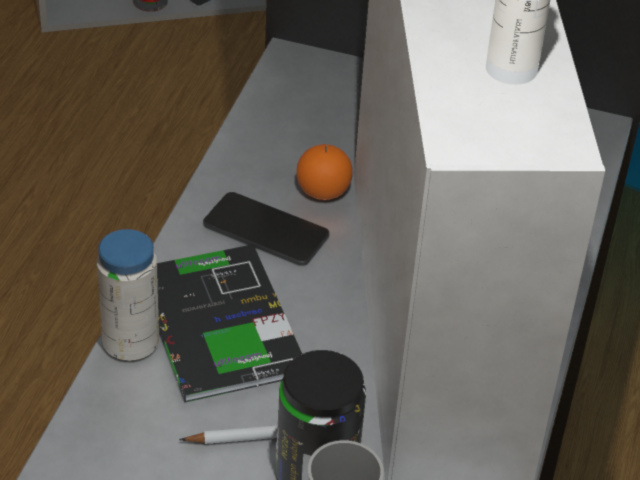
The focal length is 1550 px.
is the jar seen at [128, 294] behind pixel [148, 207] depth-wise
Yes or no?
No.
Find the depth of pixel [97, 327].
9.9 ft.
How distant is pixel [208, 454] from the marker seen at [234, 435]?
0.1 ft.
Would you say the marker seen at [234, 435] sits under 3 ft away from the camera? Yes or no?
No.
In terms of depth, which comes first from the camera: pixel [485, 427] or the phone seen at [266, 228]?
Pixel [485, 427].
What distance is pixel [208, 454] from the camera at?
5.5 ft.
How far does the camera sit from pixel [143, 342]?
5.8 ft.
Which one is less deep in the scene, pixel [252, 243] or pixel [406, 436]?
Pixel [406, 436].
